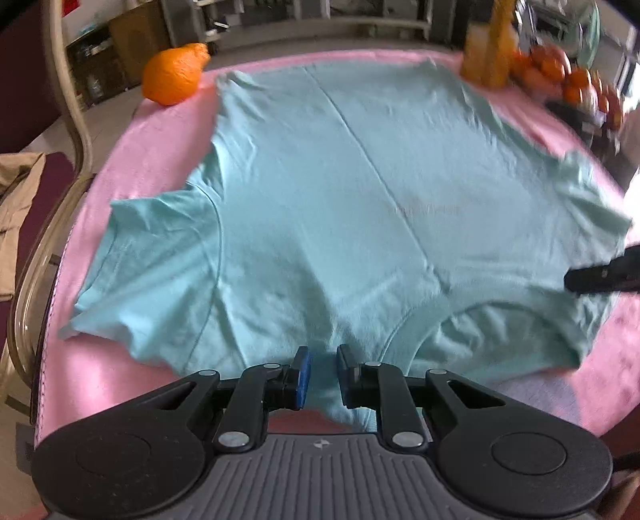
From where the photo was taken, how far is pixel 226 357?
0.519 feet

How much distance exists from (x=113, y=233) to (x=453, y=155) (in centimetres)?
32.6

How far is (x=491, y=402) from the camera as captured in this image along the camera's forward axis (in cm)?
7.2

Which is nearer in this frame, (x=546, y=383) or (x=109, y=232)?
(x=546, y=383)

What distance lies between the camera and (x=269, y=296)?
0.587ft

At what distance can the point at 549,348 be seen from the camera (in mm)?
153

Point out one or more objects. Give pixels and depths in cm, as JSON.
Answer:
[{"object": "pink-covered counter", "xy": [120, 168], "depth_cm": 27.8}, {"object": "teal T-shirt", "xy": [320, 180], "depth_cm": 23.3}]

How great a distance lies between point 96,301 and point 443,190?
0.292 metres

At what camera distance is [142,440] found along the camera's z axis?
0.052 metres

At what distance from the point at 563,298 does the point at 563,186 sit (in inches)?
5.80

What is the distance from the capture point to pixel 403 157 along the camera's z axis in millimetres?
248

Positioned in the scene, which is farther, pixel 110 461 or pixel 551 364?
pixel 551 364

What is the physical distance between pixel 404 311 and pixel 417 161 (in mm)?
152

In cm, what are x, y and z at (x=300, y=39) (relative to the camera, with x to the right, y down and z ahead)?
(-16.6, -179.5, 165.2)

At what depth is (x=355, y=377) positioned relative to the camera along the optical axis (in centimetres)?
10.4

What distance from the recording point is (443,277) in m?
0.183

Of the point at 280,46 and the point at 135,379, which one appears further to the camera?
the point at 280,46

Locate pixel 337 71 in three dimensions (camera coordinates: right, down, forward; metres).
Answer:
(0.022, -0.319, 0.368)
